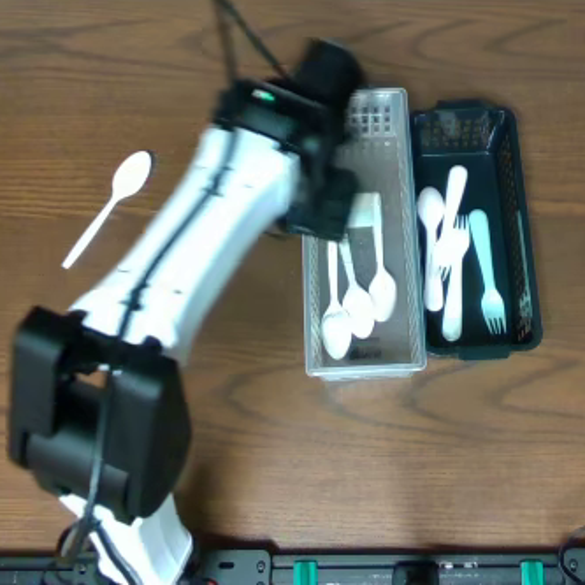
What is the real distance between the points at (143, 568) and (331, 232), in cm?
32.1
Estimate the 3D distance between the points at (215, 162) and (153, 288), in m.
0.10
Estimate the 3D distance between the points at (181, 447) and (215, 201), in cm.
15.8
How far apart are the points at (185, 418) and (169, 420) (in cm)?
2.9
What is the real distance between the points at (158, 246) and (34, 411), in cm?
11.8
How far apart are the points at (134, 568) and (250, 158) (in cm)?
32.1
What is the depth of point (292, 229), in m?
0.75
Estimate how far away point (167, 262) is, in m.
0.48
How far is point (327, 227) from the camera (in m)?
0.74
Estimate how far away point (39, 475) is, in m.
0.48
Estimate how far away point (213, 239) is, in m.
0.50
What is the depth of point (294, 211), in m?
0.71
